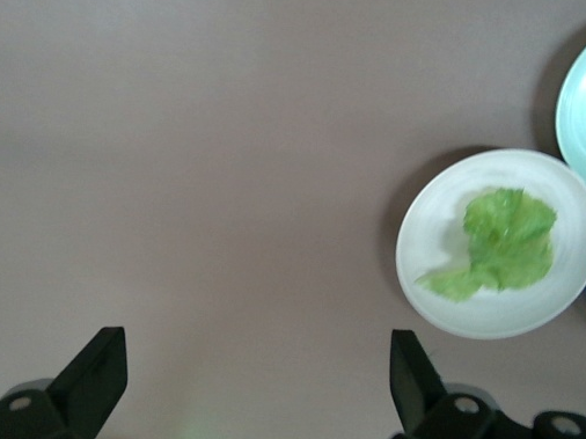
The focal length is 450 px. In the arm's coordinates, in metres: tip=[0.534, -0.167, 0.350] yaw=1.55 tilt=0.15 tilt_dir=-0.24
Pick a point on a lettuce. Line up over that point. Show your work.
Lettuce: at (502, 240)
Where the gripper would land: (287, 167)
Gap right in the picture ~ 0.242 m
Gap up in the picture ~ -0.083 m
Picture right, in the arm's axes = (cos(yaw), sin(yaw)) = (cos(1.55), sin(1.55)) = (0.021, 1.000)
Picture up, in the arm's axes = (-sin(yaw), cos(yaw)) = (-1.000, 0.021)
Move = gap right * picture right + gap up * picture up = 0.242 * (0.021, 1.000) + (-0.083) * (-1.000, 0.021) = (0.088, 0.240) m
New position = tip + move = (0.534, -0.167) + (0.088, 0.240) = (0.622, 0.073) m
Distance to move = sqrt(0.088**2 + 0.240**2) = 0.256 m
Lined up before the move (within 0.02 m)? 0.256 >= 0.02, so no
